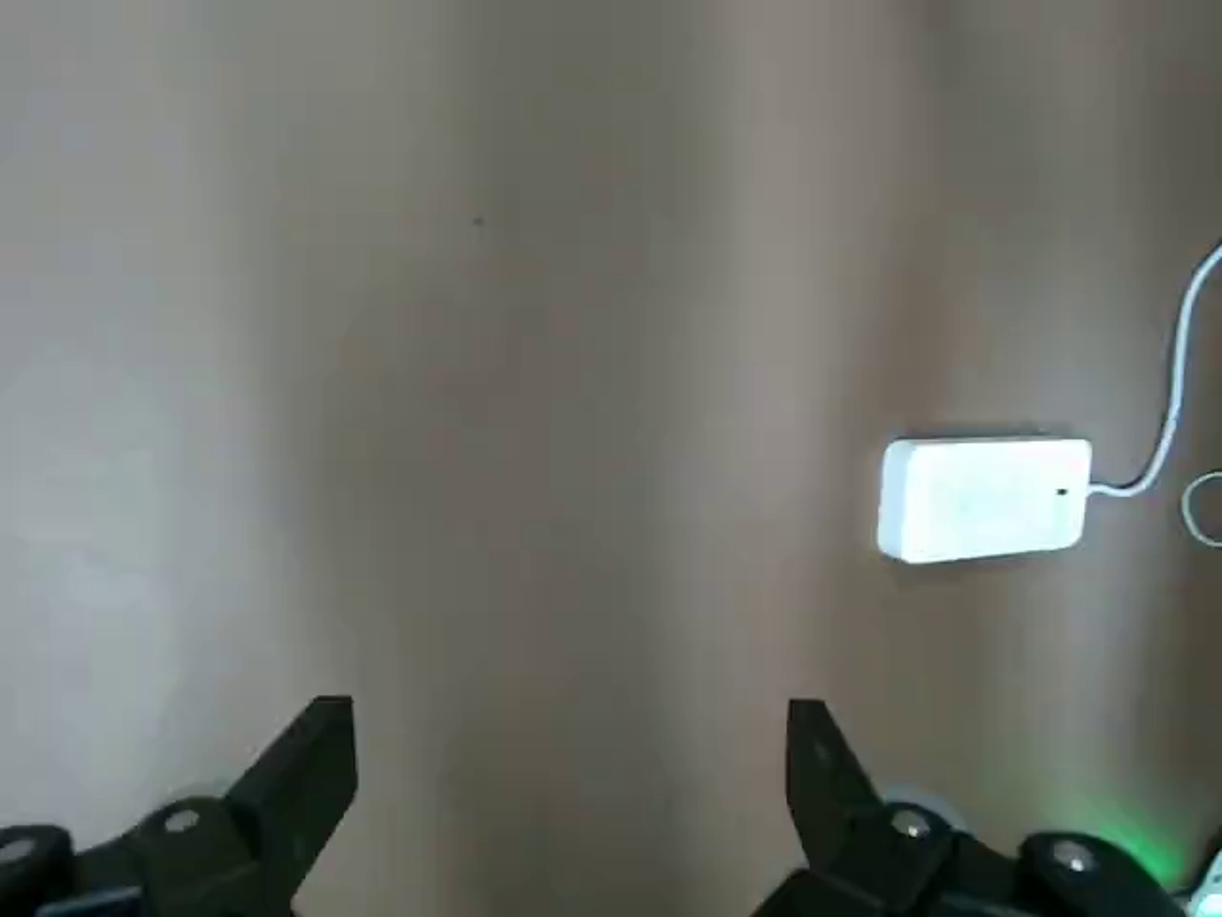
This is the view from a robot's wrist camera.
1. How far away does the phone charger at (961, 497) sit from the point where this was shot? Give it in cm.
52.7 centimetres
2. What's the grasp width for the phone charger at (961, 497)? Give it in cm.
8.7 centimetres
